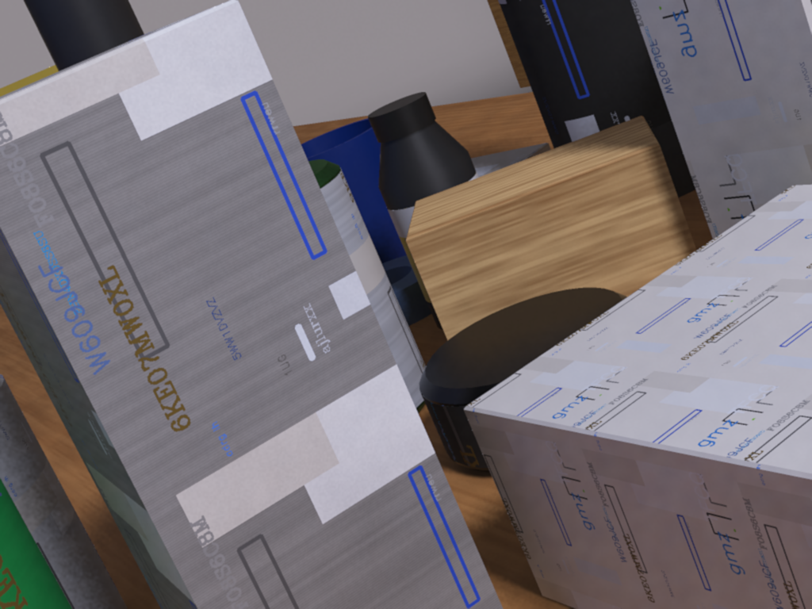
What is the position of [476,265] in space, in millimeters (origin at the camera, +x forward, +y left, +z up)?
(530, -30, 16)

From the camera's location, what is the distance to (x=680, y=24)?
463 mm

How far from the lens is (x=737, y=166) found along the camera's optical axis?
47.6 centimetres

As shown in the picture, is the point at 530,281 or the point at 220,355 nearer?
the point at 220,355

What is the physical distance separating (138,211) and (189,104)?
2.7 centimetres

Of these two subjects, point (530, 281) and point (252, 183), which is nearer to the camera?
point (252, 183)

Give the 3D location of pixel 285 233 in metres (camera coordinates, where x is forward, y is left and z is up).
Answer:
(0.302, 0.029, 0.017)

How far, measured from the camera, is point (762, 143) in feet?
1.517

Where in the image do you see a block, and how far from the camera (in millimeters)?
(551, 227), 523 millimeters

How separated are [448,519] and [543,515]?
0.028m

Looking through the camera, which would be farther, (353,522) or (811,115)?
(811,115)

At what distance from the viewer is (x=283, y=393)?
30.5 centimetres

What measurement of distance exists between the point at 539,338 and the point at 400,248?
0.888ft

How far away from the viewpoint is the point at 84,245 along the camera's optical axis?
0.919 ft

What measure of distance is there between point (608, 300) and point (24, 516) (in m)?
0.215

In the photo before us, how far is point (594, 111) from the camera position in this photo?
2.168ft

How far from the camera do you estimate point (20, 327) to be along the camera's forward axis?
32.5 centimetres

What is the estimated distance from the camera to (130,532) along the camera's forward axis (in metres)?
0.337
